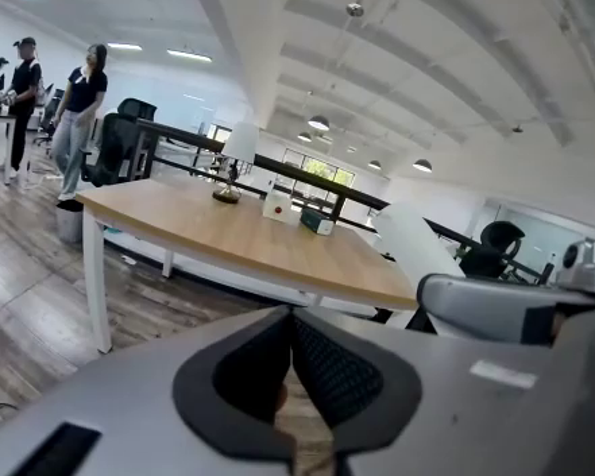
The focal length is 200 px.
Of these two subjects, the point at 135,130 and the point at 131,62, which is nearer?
the point at 135,130

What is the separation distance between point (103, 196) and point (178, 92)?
5.904 metres

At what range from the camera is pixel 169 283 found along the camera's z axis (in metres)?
1.292

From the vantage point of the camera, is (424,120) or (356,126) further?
(356,126)

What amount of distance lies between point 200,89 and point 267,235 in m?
5.829

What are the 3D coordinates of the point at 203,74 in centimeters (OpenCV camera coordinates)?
(-247.1, -426.5, 398.7)

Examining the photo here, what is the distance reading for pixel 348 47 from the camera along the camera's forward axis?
9.290 feet

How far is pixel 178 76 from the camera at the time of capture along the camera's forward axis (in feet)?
12.765

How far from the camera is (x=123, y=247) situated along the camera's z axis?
50.72 inches

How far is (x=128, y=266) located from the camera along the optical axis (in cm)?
122.0

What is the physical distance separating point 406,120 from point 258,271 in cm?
598.6

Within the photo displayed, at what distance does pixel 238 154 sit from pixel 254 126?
155 mm

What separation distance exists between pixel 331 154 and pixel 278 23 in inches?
171.04

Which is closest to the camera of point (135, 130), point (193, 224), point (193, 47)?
point (193, 224)

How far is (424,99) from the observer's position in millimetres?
3515

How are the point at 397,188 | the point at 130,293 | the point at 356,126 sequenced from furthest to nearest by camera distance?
1. the point at 397,188
2. the point at 356,126
3. the point at 130,293

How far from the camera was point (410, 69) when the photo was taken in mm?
2830

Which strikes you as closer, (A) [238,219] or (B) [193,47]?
(A) [238,219]

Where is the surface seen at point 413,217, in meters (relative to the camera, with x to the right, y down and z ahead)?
(0.088, -0.013, 0.144)

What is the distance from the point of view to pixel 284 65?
3.920m

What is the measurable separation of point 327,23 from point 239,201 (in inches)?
149.78

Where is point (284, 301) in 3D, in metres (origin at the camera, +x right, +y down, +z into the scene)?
(-0.101, 0.495, 1.573)

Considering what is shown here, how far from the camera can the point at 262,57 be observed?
2.643 meters
